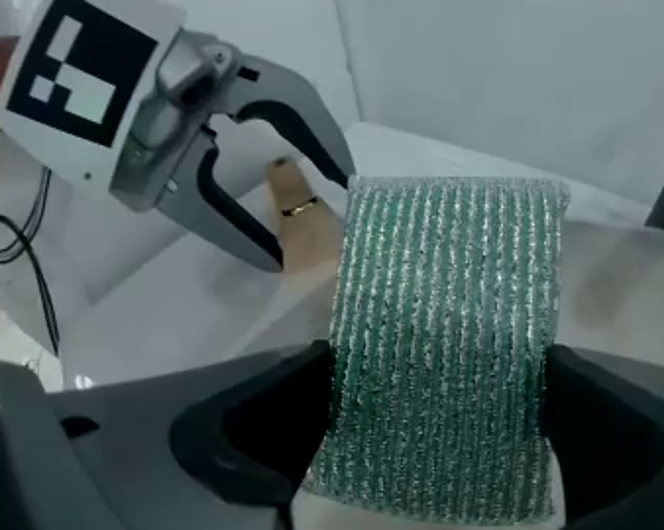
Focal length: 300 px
**Question:** Find the distance between the scrubber @ (448, 328) and the camera. (in inches) Use a full sentence.
**Answer:** From the look of it, the scrubber @ (448, 328) is 2.8 inches from the camera.

**Question:** What distance is the point at (482, 230) from the camera at in inches? Use a full sentence.
**Answer:** From the look of it, the point at (482, 230) is 2.8 inches from the camera.

**Question:** the depth at the point at (413, 187) in inches? Use a full sentence.
**Answer:** The point at (413, 187) is at a depth of 3.3 inches.

**Question:** I need to know if the point at (236, 132) is closer than 20 inches to the camera.
**Answer:** yes

**Question:** Check which of the point at (645, 175) and the point at (315, 22) is farther from the camera. Use a full sentence.
**Answer:** Comparing how far the point at (645, 175) and the point at (315, 22) are from the camera, the farther is the point at (315, 22).

**Question:** Estimate depth: the point at (331, 371). (in inches) Use a full sentence.
**Answer:** The point at (331, 371) lies at roughly 3.1 inches from the camera.

